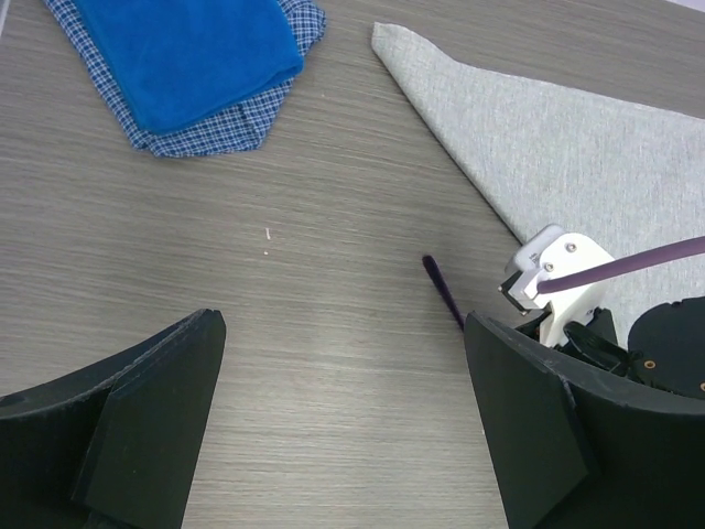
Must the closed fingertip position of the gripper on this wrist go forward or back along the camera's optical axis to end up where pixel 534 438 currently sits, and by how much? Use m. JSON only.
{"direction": "back", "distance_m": 0.056}

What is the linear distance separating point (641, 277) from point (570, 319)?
0.27 metres

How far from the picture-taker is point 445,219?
429 mm

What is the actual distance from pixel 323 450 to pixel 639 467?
0.35 meters

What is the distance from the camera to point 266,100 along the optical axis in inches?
15.21

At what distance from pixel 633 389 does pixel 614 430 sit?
0.71 inches

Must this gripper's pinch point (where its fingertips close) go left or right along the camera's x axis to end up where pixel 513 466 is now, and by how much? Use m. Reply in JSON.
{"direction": "right", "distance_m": 0.043}

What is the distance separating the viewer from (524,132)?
46.1 centimetres

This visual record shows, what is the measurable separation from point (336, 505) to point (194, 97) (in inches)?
14.53

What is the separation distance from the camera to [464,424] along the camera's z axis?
1.338 feet

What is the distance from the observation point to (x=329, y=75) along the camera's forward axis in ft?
1.38

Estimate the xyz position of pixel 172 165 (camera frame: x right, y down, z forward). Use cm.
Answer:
(-15.9, -8.9, 37.8)

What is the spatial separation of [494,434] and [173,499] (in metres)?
0.09

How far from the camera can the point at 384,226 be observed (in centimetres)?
41.4

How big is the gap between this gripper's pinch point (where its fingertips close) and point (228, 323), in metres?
0.25

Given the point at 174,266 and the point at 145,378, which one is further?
the point at 174,266

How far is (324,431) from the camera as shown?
379 mm

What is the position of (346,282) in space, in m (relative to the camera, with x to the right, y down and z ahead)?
(-0.007, 0.015, 0.400)

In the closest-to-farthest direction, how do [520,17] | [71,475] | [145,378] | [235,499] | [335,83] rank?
[71,475], [145,378], [235,499], [335,83], [520,17]

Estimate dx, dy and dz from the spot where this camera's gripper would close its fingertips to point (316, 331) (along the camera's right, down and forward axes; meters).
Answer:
(-0.030, 0.039, 0.239)

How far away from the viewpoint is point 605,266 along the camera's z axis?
0.731 ft

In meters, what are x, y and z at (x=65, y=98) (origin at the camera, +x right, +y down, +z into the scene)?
(-0.246, -0.144, 0.365)

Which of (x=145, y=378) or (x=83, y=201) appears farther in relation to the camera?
(x=83, y=201)

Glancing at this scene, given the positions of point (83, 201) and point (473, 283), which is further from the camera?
point (473, 283)

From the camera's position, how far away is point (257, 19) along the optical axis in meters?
0.37

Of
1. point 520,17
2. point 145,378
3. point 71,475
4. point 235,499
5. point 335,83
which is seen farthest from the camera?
point 520,17

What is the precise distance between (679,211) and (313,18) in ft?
1.49
